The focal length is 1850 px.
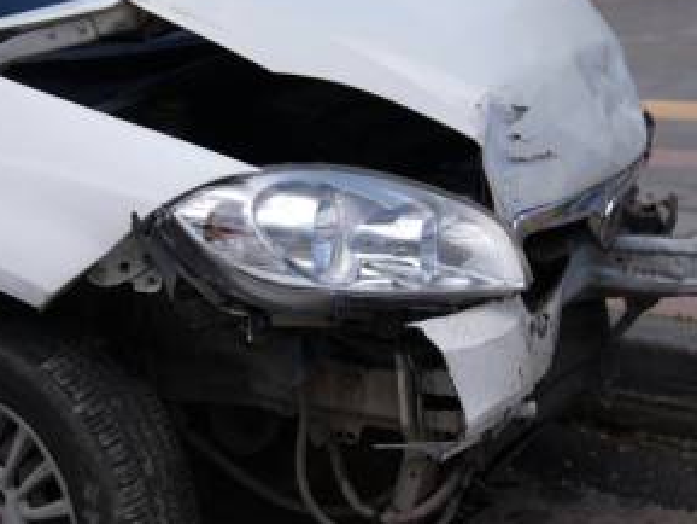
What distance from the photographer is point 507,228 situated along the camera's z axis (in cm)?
340

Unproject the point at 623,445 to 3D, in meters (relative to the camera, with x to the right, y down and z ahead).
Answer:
(0.73, 0.49, 4.99)

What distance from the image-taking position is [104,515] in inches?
128

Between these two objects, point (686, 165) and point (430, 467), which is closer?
point (430, 467)

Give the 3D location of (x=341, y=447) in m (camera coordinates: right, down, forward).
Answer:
(-0.01, 0.36, 3.55)

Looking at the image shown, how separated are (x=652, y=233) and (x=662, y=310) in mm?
983

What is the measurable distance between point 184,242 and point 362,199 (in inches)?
13.2

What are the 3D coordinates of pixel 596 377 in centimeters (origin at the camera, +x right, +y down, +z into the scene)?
(56, 26, 419)

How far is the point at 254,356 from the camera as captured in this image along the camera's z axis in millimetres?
3353

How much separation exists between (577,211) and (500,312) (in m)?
0.55

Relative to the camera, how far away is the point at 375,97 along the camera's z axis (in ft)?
12.1

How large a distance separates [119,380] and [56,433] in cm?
15

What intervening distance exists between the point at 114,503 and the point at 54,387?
0.23m

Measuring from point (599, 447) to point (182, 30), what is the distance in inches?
77.8

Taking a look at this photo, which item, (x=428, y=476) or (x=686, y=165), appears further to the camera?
(x=686, y=165)

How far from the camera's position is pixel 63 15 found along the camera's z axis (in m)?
3.49

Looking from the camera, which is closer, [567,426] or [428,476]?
[428,476]

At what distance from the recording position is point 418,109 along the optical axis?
3.40 metres

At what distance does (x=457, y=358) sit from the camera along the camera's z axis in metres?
3.15

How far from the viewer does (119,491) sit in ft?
10.6

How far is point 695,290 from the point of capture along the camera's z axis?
4034 mm

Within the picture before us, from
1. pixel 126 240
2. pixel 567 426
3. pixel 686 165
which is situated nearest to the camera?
pixel 126 240

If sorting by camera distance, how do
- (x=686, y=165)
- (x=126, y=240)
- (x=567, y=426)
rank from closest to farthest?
(x=126, y=240), (x=567, y=426), (x=686, y=165)
